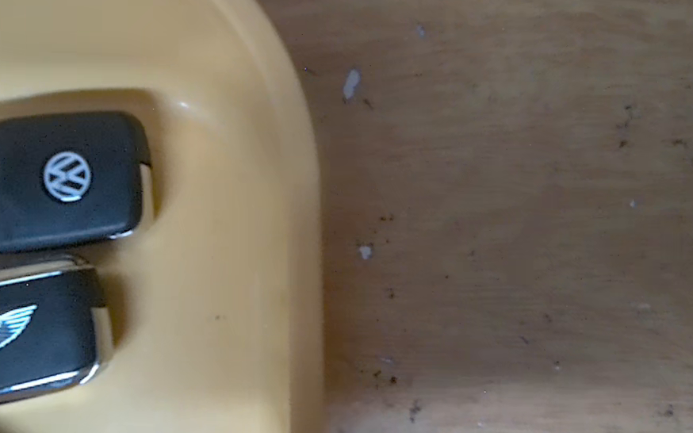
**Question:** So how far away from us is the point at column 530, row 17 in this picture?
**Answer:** ~16.2 centimetres.

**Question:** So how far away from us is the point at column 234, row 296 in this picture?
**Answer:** ~14.8 centimetres.

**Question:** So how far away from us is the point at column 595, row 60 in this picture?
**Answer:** ~16.2 centimetres.

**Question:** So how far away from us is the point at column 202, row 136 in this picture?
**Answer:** ~14.9 centimetres.

